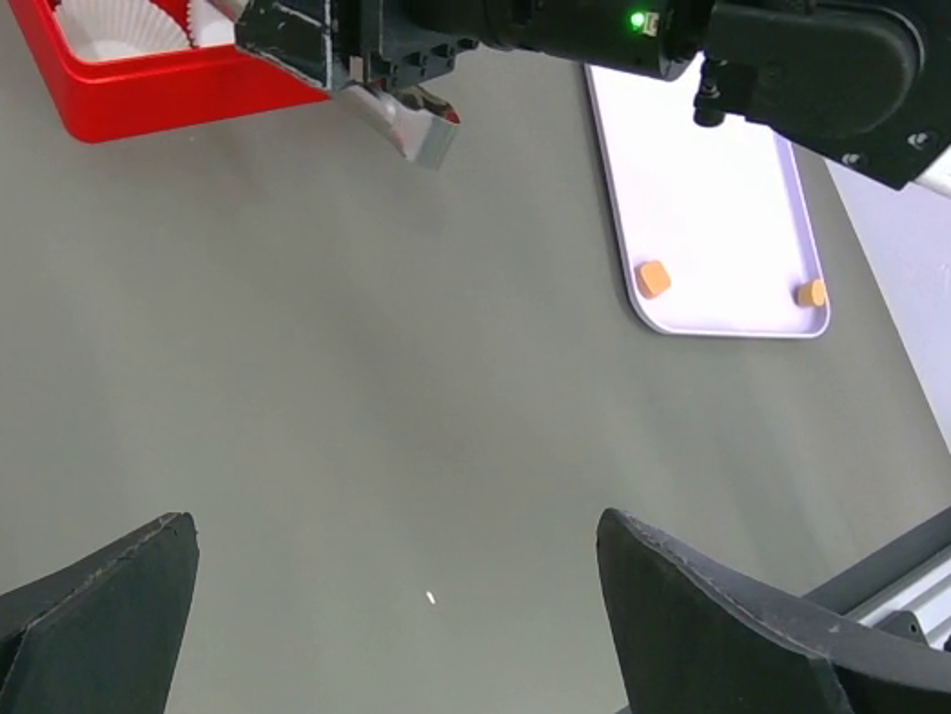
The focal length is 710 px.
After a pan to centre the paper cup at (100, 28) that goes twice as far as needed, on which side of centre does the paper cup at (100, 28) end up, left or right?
right
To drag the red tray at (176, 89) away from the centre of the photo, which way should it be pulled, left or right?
left
